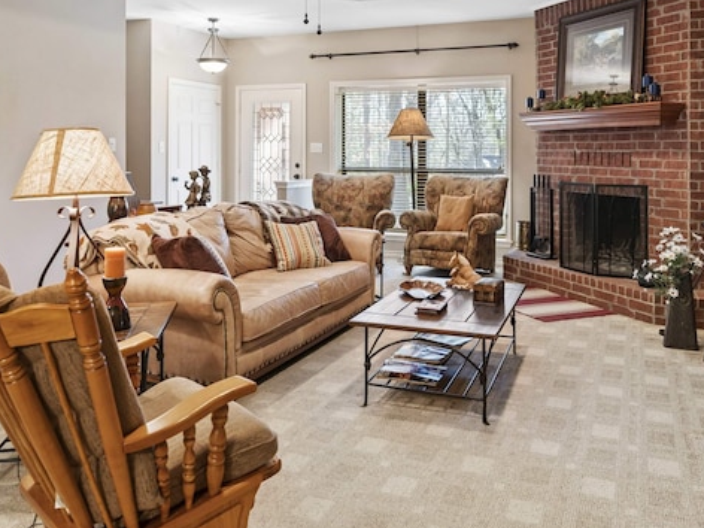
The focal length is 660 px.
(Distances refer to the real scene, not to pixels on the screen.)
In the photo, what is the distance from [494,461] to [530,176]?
5230 millimetres

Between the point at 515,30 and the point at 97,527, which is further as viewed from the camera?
the point at 515,30

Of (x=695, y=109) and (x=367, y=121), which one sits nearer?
(x=695, y=109)

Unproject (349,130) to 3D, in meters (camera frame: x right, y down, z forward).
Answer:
(-0.02, -1.64, 8.18)

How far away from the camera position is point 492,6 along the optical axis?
6609 mm

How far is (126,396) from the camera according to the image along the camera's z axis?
1.42 meters

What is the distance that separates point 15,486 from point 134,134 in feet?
18.3

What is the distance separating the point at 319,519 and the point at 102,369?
3.69ft

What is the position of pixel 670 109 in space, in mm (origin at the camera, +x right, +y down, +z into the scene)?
(2374, -1150, 4908)

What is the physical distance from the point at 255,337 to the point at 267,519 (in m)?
1.30

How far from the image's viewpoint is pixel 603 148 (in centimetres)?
563

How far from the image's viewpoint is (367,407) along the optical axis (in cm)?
316

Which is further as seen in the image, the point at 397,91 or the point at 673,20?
the point at 397,91

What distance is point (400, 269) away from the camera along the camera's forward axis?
7076mm

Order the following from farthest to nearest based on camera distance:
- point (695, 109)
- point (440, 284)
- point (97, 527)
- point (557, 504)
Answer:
point (695, 109) > point (440, 284) > point (557, 504) > point (97, 527)

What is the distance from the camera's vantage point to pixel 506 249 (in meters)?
7.52

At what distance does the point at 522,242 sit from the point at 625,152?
1550 millimetres

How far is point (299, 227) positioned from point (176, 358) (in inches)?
60.8

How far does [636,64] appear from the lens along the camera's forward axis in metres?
5.30

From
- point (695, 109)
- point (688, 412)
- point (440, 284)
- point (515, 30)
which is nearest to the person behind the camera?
point (688, 412)

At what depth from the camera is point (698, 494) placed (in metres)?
2.30

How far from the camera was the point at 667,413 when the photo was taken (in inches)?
120

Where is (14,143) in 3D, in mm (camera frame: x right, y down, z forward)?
(-2475, -880, 4938)
